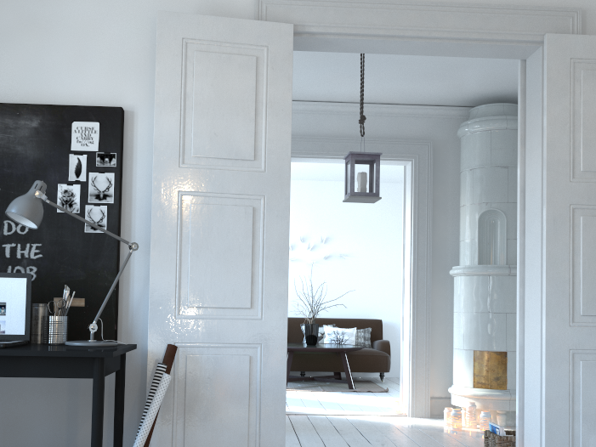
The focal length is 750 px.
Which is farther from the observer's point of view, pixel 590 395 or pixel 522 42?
pixel 522 42

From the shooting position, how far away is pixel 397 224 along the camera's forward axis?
10937 millimetres

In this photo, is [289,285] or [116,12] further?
[289,285]

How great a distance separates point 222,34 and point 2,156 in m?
1.21

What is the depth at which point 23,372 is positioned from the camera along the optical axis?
9.48 feet

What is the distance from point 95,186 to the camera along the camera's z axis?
3.66 m

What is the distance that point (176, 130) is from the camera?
361 cm

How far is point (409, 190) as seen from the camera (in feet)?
22.9

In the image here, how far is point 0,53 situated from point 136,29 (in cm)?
68

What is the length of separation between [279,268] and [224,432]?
2.71 ft

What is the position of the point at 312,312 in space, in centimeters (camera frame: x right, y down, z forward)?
(18, 112, 942)

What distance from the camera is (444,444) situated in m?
5.32

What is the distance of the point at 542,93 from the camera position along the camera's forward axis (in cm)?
394

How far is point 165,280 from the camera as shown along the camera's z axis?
3.52m

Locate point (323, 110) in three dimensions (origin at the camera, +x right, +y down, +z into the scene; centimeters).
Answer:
(23, -101, 691)

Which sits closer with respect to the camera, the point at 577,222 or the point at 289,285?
the point at 577,222

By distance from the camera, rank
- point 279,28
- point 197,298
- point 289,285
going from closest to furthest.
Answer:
point 197,298 → point 279,28 → point 289,285

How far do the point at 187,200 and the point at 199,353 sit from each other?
0.73 metres

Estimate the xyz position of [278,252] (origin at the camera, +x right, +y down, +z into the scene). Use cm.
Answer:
(-10, 14, 366)

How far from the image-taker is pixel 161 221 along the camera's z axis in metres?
3.55

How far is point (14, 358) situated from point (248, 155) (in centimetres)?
145

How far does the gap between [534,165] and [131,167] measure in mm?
2069

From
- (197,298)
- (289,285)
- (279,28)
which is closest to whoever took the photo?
(197,298)
